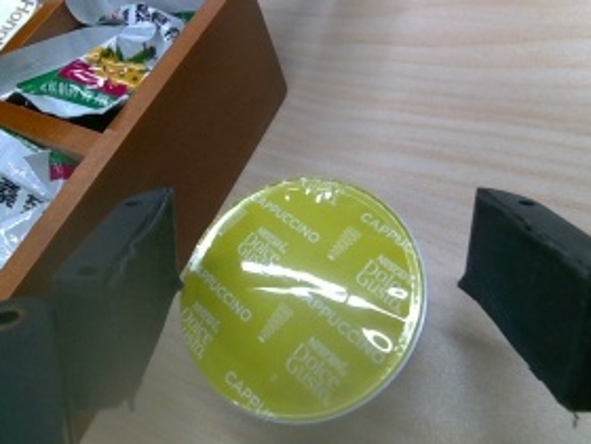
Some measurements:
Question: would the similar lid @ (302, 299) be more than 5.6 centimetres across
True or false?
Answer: false

